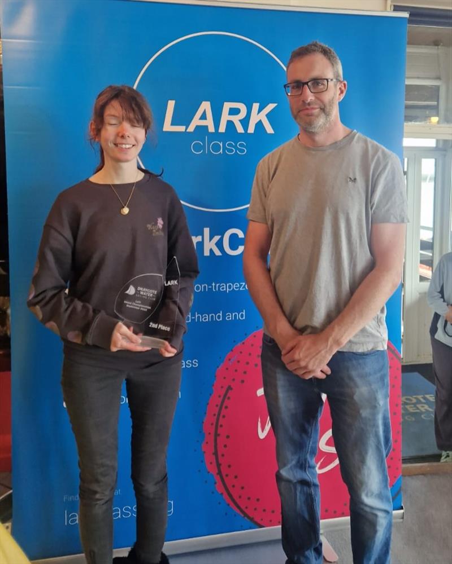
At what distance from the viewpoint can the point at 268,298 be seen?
159cm

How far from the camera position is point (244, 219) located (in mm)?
1979

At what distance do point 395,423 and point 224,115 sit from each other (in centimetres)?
145

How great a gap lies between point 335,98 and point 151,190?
0.62 metres

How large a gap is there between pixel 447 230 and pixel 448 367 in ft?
2.66

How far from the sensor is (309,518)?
65.7 inches

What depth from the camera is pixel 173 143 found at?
74.1 inches

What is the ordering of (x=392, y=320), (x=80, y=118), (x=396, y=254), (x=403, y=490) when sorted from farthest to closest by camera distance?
(x=403, y=490)
(x=392, y=320)
(x=80, y=118)
(x=396, y=254)

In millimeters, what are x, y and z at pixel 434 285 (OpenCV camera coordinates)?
(1137, 17, 2793)

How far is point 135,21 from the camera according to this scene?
180 centimetres

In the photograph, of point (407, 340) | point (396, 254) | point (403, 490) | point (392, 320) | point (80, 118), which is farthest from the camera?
point (407, 340)

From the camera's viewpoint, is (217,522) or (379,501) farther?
(217,522)

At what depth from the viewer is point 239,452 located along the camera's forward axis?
2076 mm

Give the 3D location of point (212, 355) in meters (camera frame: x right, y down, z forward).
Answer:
(-0.05, 0.29, 2.01)

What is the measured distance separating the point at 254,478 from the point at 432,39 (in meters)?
2.42

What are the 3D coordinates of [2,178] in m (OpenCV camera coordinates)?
(-0.96, -0.44, 2.20)

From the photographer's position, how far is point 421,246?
3156 mm

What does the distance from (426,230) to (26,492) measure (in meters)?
2.54

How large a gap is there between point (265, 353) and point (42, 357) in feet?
2.73

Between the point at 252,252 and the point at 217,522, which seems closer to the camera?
the point at 252,252

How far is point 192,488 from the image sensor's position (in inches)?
80.7

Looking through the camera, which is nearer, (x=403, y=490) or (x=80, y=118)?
(x=80, y=118)

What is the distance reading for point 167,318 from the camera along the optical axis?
1553 mm
